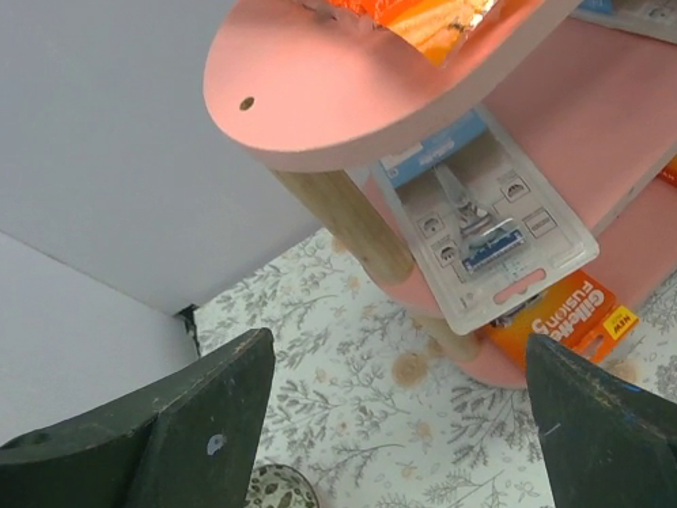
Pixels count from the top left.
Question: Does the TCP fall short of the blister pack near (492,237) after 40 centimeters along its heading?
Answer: No.

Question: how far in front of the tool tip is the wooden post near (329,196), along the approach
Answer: 13.5 centimeters.

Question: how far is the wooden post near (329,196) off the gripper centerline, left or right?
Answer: Left: 3.8 centimeters.

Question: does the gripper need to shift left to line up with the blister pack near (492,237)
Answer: No.

